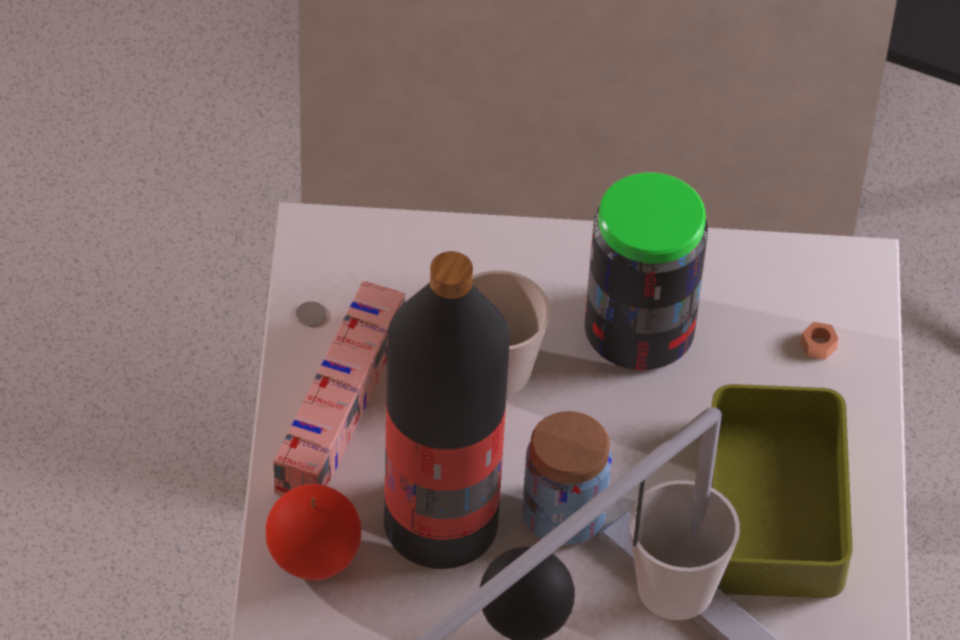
the jar at (565, 472) depth (from camera) - 9 ft.
d(the box at (338, 391), the tray at (785, 489)) - 1 ft.
estimated depth of the surface at (727, 60) - 10 ft.
depth reading for the cup at (679, 555) - 9 ft.
